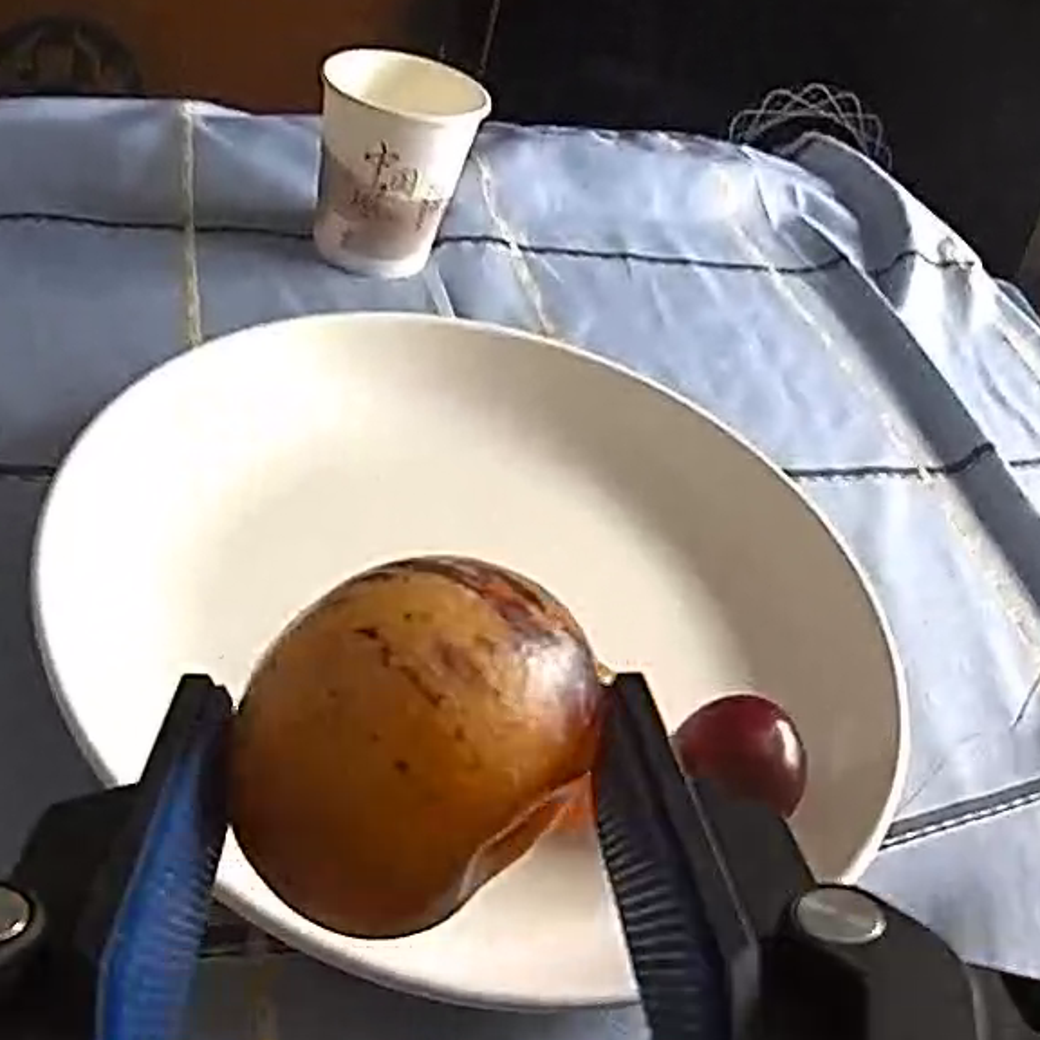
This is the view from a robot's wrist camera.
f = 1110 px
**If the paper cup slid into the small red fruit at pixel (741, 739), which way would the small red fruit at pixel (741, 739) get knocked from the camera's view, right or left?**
right

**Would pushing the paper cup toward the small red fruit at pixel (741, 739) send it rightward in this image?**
yes

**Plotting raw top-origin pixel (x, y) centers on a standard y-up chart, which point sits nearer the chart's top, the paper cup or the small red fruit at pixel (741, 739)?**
the small red fruit

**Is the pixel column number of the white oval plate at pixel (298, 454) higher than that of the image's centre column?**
no

